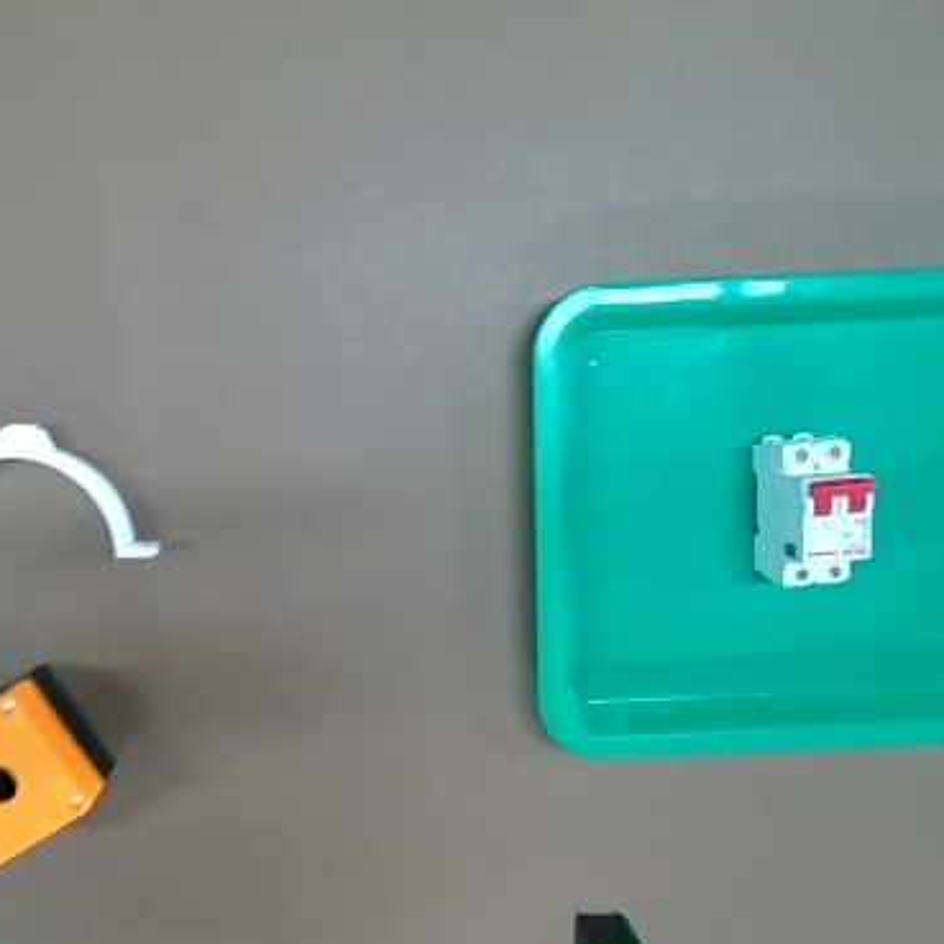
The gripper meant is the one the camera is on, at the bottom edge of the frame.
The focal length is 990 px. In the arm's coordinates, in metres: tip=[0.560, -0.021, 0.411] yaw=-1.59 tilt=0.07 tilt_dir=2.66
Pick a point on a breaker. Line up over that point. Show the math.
Breaker: at (817, 505)
Where the gripper would land: (345, 549)
Error right in the image ≈ 0.240 m
Error up in the image ≈ 0.031 m
Image right, in the arm's axes = (cos(yaw), sin(yaw)) = (cos(-1.59), sin(-1.59)) = (-0.019, -1.000)
Image up, in the arm's axes = (-sin(yaw), cos(yaw)) = (1.000, -0.019)
Move = error right × image right + error up × image up = 0.240 × (-0.019, -1.000) + 0.031 × (1.000, -0.019) = (0.026, -0.241) m
Target = tip + move = (0.560, -0.021) + (0.026, -0.241) = (0.586, -0.262) m
Length of the move = √(0.026² + (-0.241)²) = 0.242 m
Lined up before the move (within 0.02 m)? 0.242 ≥ 0.02, so no
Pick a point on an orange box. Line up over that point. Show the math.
Orange box: at (21, 763)
Where the gripper would land: (345, 549)
Error right in the image ≈ -0.175 m
Error up in the image ≈ -0.105 m
Image right, in the arm's axes = (cos(yaw), sin(yaw)) = (cos(-1.59), sin(-1.59)) = (-0.019, -1.000)
Image up, in the arm's axes = (-sin(yaw), cos(yaw)) = (1.000, -0.019)
Move = error right × image right + error up × image up = -0.175 × (-0.019, -1.000) + (-0.105) × (1.000, -0.019) = (-0.102, 0.177) m
Target = tip + move = (0.560, -0.021) + (-0.102, 0.177) = (0.458, 0.156) m
Length of the move = √((-0.102)² + 0.177²) = 0.204 m
Lined up before the move (within 0.02 m)? 0.204 ≥ 0.02, so no
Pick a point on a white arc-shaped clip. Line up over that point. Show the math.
White arc-shaped clip: at (26, 443)
Where the gripper would land: (345, 549)
Error right in the image ≈ -0.176 m
Error up in the image ≈ 0.064 m
Image right, in the arm's axes = (cos(yaw), sin(yaw)) = (cos(-1.59), sin(-1.59)) = (-0.019, -1.000)
Image up, in the arm's axes = (-sin(yaw), cos(yaw)) = (1.000, -0.019)
Move = error right × image right + error up × image up = -0.176 × (-0.019, -1.000) + 0.064 × (1.000, -0.019) = (0.067, 0.175) m
Target = tip + move = (0.560, -0.021) + (0.067, 0.175) = (0.627, 0.154) m
Length of the move = √(0.067² + 0.175²) = 0.187 m
Lined up before the move (within 0.02 m)? 0.187 ≥ 0.02, so no
